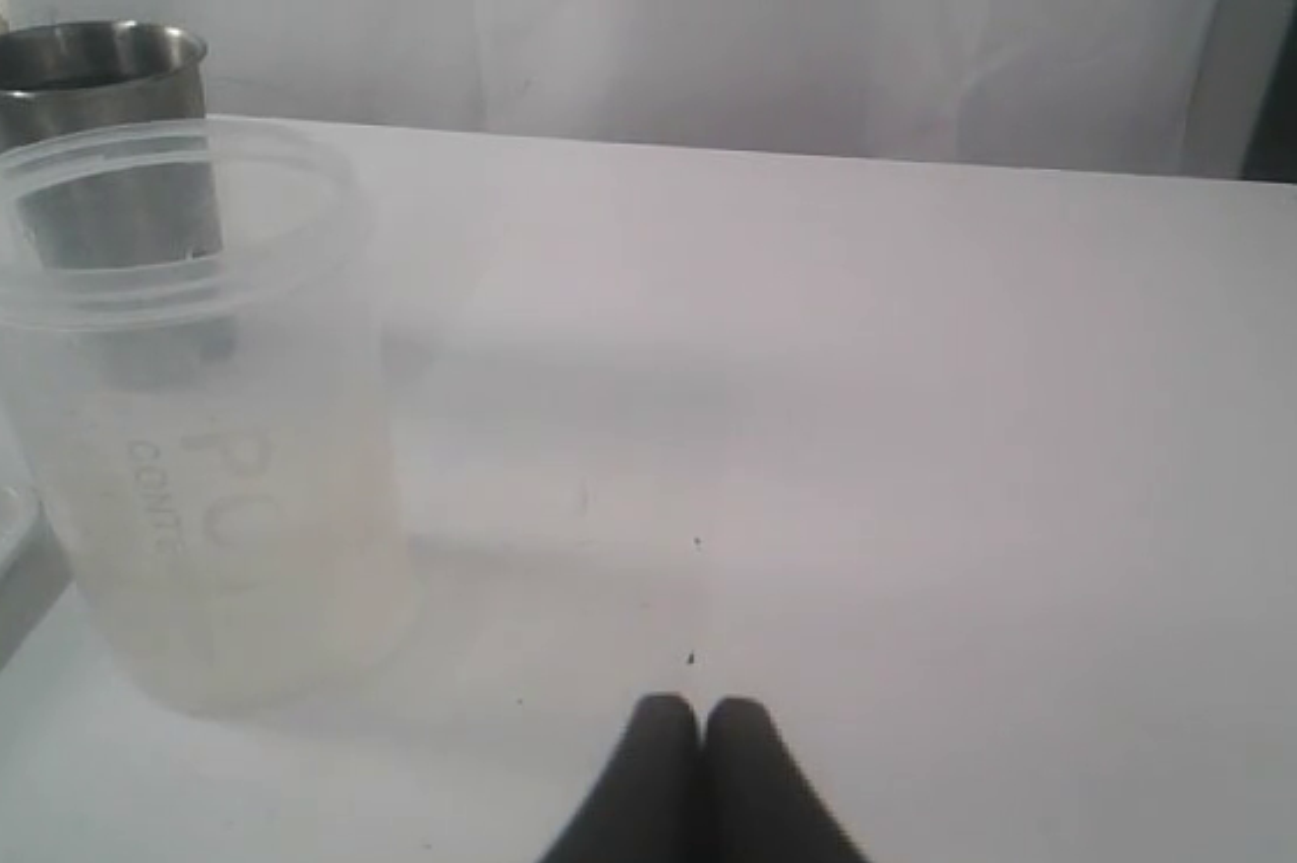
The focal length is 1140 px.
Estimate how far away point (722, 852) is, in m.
0.09
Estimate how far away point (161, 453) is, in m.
0.26
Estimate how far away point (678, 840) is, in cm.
8.8
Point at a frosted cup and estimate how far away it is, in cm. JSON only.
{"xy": [205, 444], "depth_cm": 26.4}
